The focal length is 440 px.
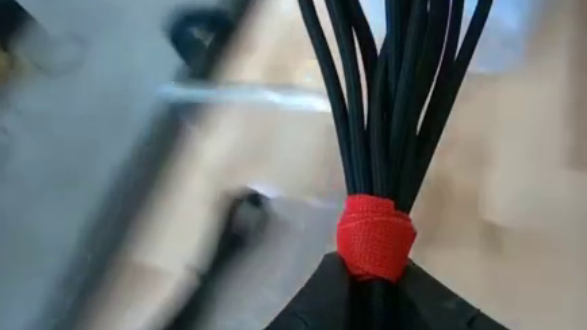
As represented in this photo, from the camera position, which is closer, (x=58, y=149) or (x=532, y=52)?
(x=532, y=52)

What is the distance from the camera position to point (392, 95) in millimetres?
113

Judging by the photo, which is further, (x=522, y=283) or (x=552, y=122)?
(x=552, y=122)

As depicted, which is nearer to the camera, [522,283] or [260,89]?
[522,283]

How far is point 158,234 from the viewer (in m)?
0.360

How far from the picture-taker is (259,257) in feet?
1.022

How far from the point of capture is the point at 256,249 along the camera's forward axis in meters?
0.316

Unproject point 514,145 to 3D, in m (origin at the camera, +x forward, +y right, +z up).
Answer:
(0.286, 0.150, 0.013)

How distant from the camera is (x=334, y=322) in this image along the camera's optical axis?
69 mm

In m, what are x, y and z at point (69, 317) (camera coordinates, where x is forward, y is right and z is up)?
(0.330, -0.165, -0.113)

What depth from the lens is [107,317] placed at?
1.087 ft

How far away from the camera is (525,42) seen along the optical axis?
0.331 metres

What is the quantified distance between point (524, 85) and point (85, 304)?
36.7cm

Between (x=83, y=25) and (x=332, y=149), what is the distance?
2.589 meters

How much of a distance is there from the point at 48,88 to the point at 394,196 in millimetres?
2533

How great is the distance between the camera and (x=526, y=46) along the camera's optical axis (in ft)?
1.080

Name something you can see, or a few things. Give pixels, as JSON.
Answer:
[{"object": "red tie", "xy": [376, 238]}, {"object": "coiled black USB cable", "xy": [396, 75]}]

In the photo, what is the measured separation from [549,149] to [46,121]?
7.461 feet
